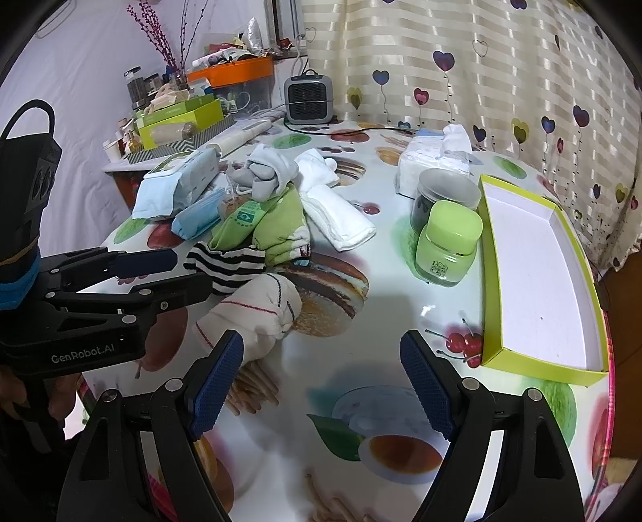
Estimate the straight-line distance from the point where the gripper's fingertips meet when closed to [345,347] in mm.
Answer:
57

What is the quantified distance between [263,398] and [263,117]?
0.801 m

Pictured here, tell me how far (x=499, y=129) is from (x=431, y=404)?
0.767 m

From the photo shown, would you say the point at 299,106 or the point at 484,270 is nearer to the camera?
the point at 484,270

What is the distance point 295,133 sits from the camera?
509mm

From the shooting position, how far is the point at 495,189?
11.36 inches

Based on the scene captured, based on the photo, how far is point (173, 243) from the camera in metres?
0.276

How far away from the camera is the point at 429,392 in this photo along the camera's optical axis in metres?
0.078

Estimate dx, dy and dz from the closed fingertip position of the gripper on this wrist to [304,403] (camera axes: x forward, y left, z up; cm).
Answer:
(2.2, 1.1, -5.5)

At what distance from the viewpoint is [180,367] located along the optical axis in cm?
17.0

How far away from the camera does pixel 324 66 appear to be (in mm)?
523

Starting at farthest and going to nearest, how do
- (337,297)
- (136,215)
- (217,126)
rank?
(217,126), (136,215), (337,297)

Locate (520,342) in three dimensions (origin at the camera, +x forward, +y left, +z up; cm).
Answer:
(15.8, -17.8, -6.5)

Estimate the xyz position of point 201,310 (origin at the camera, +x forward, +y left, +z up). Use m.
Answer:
(0.207, 0.108, -0.037)

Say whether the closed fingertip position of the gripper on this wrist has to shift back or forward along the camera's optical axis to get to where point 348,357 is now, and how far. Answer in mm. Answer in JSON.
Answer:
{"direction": "forward", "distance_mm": 44}

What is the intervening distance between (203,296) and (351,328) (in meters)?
0.112

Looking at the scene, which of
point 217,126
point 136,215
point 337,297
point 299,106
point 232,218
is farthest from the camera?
point 217,126

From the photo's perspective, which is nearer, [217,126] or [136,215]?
[136,215]

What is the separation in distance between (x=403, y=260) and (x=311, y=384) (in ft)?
0.473

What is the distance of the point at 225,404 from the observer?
151 mm

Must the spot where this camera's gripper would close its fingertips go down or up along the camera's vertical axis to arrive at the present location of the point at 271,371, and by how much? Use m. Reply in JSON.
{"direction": "down", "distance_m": 0.038}

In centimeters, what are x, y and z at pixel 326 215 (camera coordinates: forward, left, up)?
(24.9, -0.8, 5.5)

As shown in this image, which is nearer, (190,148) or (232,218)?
(232,218)

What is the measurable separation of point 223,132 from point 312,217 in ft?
1.857

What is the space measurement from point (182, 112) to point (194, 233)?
527 mm

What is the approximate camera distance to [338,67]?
0.533 m

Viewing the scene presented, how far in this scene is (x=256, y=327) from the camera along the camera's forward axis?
0.152 metres
